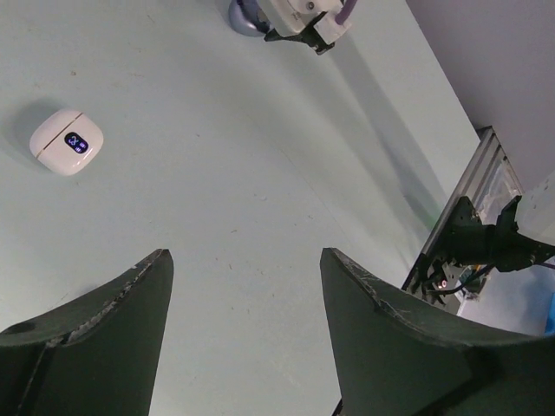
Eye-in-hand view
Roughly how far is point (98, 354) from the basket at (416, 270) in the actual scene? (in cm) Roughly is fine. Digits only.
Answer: not in this picture
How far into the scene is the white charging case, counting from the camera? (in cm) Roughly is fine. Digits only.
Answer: 29
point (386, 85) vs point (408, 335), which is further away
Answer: point (386, 85)
